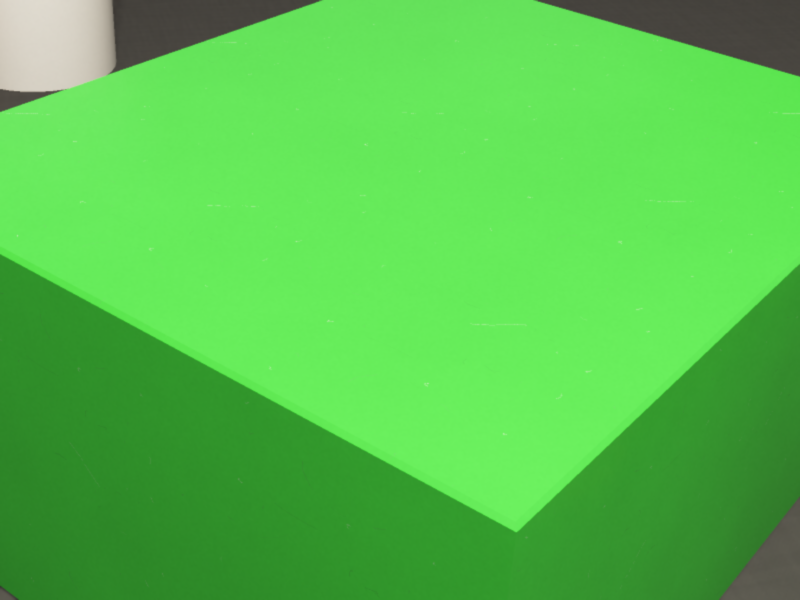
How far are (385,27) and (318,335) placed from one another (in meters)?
0.14

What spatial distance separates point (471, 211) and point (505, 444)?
69mm

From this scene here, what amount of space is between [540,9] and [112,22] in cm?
23.2

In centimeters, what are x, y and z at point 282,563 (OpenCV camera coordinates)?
(-1.8, 4.1, 19.7)

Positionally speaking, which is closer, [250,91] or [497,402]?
[497,402]

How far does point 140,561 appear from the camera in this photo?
225 mm

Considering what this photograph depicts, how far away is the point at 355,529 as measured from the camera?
18.2 centimetres

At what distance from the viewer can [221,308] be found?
20.1cm

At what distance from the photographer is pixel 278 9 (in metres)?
0.58

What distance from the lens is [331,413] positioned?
0.588 ft

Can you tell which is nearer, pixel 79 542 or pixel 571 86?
pixel 79 542

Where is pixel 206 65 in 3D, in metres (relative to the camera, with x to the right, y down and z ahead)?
(-0.044, -0.053, 0.287)

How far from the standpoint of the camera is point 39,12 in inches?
18.62

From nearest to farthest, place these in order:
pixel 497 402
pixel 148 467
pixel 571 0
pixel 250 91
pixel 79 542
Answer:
pixel 497 402
pixel 148 467
pixel 79 542
pixel 250 91
pixel 571 0

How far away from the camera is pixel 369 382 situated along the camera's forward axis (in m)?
0.19

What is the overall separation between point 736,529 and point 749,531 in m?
0.01

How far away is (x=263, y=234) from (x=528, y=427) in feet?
0.22

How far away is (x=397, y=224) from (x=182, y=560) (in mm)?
70

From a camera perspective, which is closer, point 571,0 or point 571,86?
point 571,86

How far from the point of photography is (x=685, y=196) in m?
0.24

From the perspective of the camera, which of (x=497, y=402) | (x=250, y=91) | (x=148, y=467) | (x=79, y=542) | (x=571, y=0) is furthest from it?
(x=571, y=0)

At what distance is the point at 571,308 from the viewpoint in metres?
0.21

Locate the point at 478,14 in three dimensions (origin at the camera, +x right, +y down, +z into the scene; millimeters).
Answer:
(20, -74, 327)
